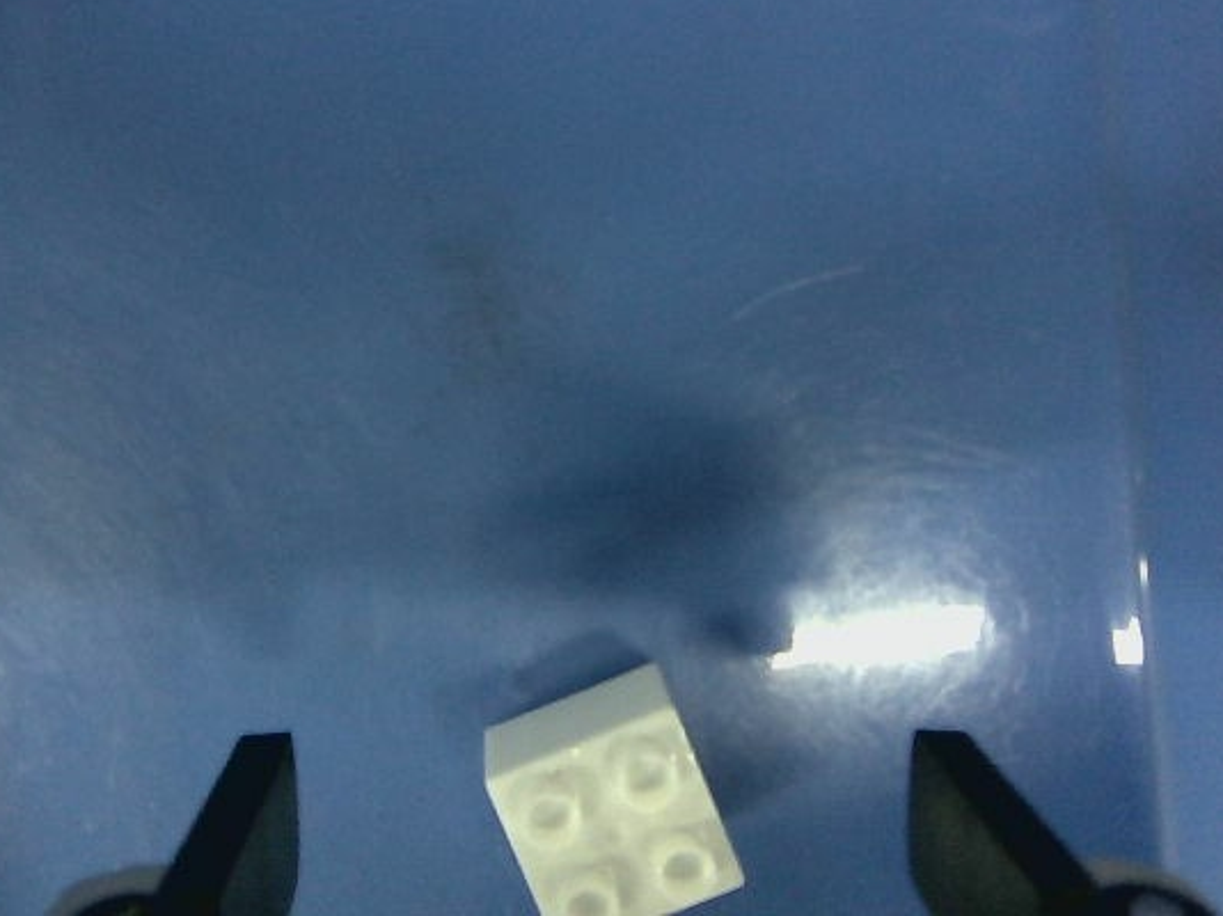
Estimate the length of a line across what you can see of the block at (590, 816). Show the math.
Physical size ≈ 3.1 cm
Edges: (513, 848), (700, 772)
Size in pixels = √((700 - 513)² + (848 - 772)²) = 202 px
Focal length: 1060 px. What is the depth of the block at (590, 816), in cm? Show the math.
Distance from the camera = focal length × physical size / size in pixels = 1060 × 3.1 / 202 = 16.3 cm
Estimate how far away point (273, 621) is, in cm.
18.1
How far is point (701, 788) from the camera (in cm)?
16.6
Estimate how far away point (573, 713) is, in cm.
17.5
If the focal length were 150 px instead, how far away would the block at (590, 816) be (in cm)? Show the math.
Distance from the camera = focal length × physical size / size in pixels = 150 × 3.1 / 202 = 2.3 cm
